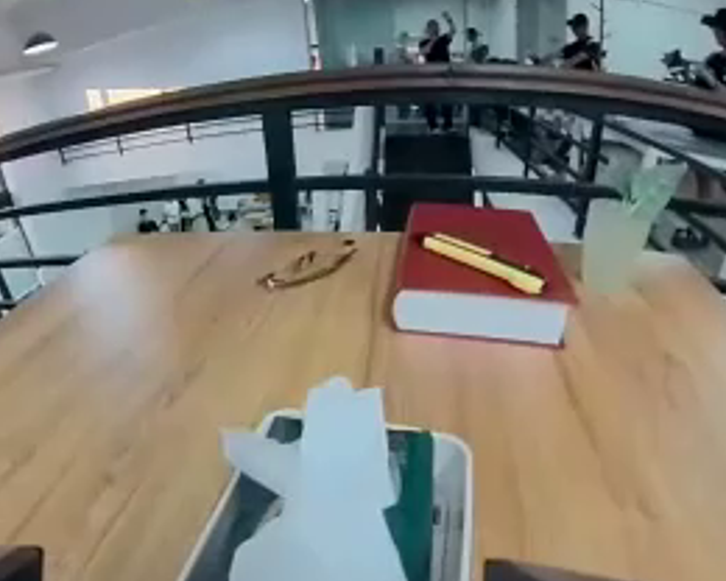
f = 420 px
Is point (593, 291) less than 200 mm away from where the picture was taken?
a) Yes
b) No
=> b) No
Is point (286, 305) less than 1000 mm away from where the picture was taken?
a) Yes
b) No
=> a) Yes
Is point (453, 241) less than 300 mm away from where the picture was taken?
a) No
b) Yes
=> a) No
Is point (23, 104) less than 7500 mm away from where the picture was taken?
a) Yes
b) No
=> a) Yes
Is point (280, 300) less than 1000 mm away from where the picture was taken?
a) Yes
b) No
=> a) Yes
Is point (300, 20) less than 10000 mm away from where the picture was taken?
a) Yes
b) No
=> a) Yes
